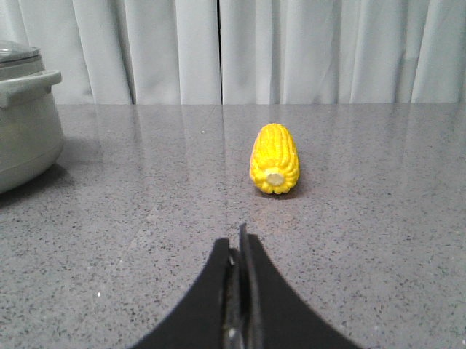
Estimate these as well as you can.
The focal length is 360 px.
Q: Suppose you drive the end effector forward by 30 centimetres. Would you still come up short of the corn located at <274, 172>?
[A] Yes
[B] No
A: [B]
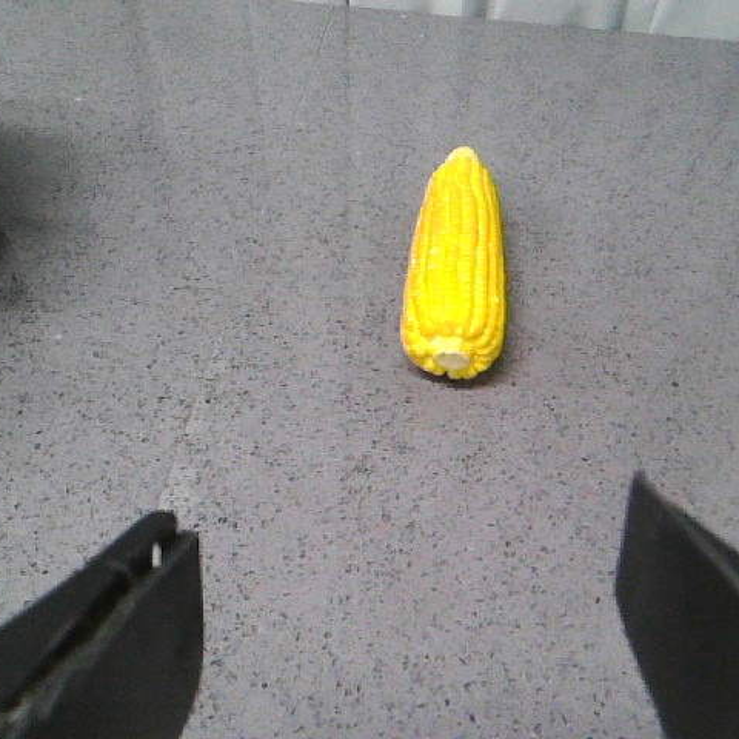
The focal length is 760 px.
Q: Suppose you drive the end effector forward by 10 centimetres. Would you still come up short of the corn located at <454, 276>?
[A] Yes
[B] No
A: [A]
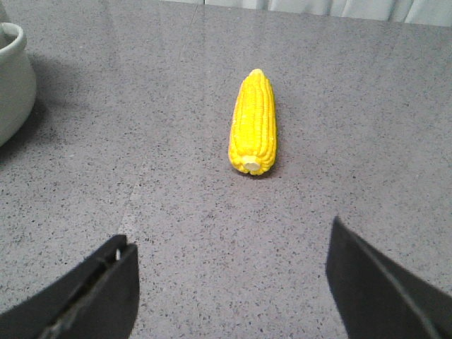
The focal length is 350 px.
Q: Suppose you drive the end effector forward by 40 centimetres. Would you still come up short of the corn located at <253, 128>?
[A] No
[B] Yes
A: [A]
